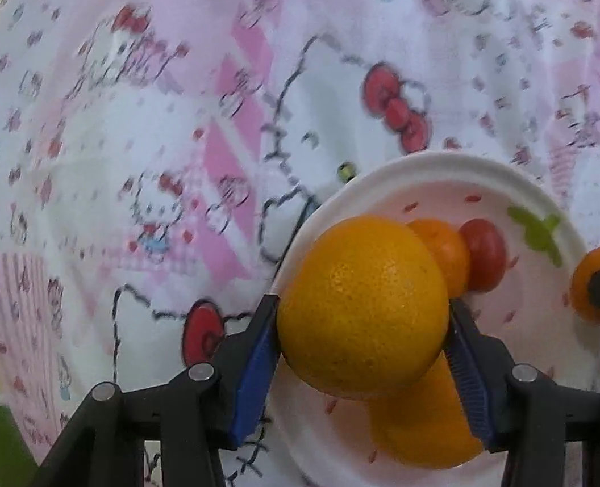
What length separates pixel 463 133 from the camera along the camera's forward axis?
0.597ft

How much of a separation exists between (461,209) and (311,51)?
0.396 feet

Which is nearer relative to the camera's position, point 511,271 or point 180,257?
point 180,257

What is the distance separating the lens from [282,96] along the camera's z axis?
0.548ft

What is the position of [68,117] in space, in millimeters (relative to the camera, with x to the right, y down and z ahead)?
(-126, -61, 146)

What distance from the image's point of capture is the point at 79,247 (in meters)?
0.140

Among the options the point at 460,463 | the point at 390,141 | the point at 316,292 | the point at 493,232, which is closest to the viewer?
the point at 316,292

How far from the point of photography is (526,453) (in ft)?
0.149

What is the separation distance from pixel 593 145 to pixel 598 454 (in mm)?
248

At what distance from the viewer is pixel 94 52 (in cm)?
14.5

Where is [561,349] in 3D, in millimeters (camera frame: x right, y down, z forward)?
(156, 71, 164)

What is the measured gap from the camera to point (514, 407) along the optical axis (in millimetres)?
61

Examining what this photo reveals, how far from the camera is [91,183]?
13.9 centimetres

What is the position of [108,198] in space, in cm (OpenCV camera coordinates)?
(-8.5, -1.7, 13.6)

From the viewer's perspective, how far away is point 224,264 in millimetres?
150

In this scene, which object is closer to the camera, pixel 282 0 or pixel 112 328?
pixel 112 328

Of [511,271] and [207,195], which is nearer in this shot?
[207,195]

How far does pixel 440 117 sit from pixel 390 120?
0.108 feet

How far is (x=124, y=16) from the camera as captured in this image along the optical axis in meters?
0.144

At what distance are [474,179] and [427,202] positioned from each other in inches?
1.15

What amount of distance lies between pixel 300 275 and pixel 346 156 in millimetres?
93

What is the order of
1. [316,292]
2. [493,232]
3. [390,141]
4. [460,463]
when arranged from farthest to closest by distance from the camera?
1. [390,141]
2. [493,232]
3. [460,463]
4. [316,292]

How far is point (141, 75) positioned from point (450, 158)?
0.526 ft
